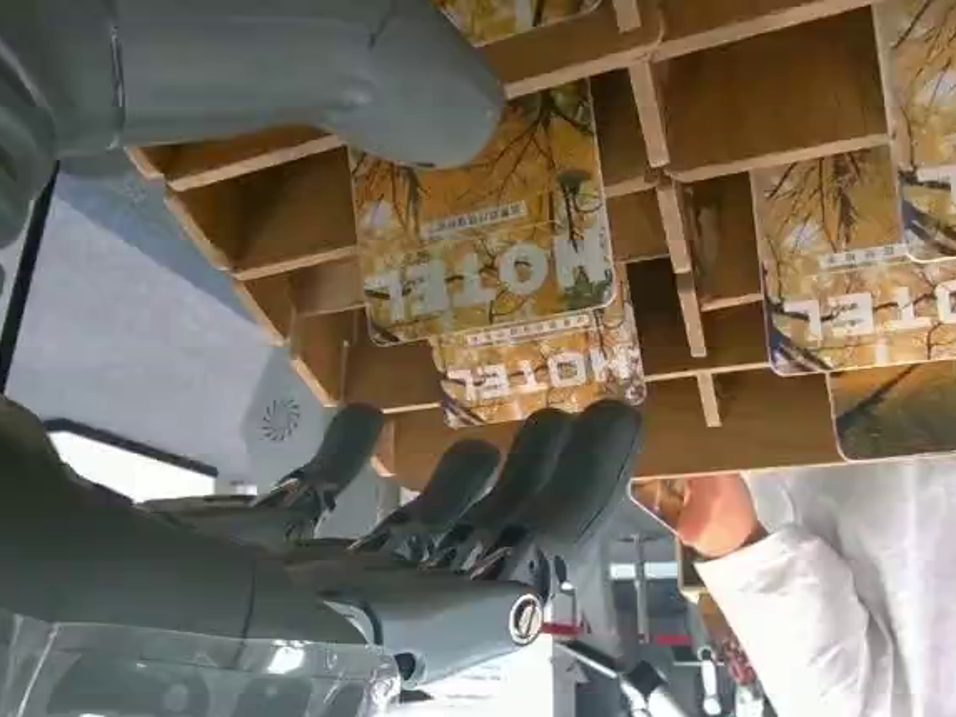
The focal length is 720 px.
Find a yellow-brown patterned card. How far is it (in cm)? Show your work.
Pixel: (486, 240)
Opposite edges: (357, 232), (603, 194)
Size in pixels = √((603 − 357)² + (232 − 194)²) = 249 px
True size ≈ 5.0 cm
Distance from the camera = focal length × true size / size in pixels = 720 × 5.0 / 249 = 14.5 cm
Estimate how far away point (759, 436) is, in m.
0.173
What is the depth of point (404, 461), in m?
0.211
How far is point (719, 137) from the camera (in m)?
0.125
